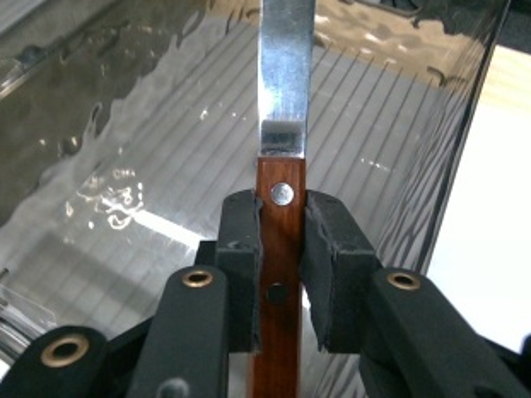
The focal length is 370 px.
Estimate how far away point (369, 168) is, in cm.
21.1
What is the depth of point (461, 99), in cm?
15.7
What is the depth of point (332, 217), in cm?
8.5
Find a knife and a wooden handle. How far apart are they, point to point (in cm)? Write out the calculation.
Knife: pixel (279, 180), depth ≈ 9.4 cm
Wooden handle: pixel (274, 381), depth ≈ 8.8 cm
Offset across the image ≈ 4.8 cm
Depth offset = 9.4 − 8.8 = 0.6 cm
Total distance = √(offset across the image² + depth offset²) = √(4.8² + 0.6²) = 4.8 cm
